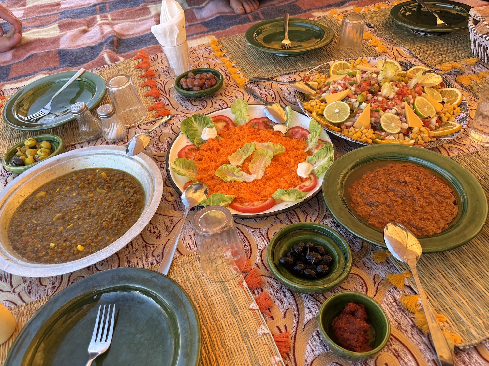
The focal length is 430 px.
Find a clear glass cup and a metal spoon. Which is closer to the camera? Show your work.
Clear glass cup: at (218, 244), depth ≈ 58.0 cm
Metal spoon: at (189, 203), depth ≈ 65.6 cm
Compare the depths: 58.0 < 65.6
Answer: clear glass cup
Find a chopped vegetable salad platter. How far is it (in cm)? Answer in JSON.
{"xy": [384, 103], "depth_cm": 79.5}
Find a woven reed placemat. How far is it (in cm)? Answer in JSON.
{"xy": [281, 63], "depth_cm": 103.3}
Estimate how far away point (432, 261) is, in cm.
59.4
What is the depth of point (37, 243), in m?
0.639
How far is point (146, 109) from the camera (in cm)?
92.7
